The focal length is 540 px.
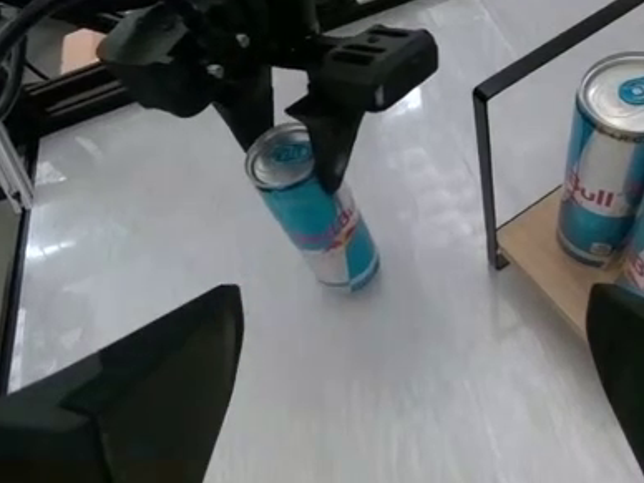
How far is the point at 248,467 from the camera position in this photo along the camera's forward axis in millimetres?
381

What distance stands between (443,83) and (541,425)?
32.3 cm

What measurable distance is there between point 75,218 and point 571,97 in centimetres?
49.3

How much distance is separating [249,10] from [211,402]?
209 millimetres

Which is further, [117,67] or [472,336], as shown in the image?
[472,336]

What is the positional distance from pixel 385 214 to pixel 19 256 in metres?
0.37

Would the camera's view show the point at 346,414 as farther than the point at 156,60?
Yes

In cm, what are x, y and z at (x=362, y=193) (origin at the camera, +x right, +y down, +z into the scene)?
(3.7, -4.3, 47.2)

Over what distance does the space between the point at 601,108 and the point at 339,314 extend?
247 mm

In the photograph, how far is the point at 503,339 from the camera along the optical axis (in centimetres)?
37.1

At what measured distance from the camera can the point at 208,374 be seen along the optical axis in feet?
0.29

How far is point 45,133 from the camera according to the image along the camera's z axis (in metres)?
0.65

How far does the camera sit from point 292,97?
1.836 feet

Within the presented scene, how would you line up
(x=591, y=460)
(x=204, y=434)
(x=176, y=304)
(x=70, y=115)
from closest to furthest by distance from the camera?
(x=204, y=434) < (x=591, y=460) < (x=176, y=304) < (x=70, y=115)

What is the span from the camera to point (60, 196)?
1.920ft

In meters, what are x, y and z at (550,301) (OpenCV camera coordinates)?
(0.147, 0.038, 0.335)

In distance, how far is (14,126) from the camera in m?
0.62

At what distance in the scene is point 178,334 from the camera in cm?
8.2

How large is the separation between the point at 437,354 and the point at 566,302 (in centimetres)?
9.8

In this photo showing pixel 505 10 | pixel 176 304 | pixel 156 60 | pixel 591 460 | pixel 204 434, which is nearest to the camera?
pixel 204 434

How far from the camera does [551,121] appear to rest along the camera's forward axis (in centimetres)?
45.1

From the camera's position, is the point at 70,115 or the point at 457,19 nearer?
the point at 457,19

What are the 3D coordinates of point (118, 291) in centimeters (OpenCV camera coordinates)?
(-18.0, 4.4, 49.7)
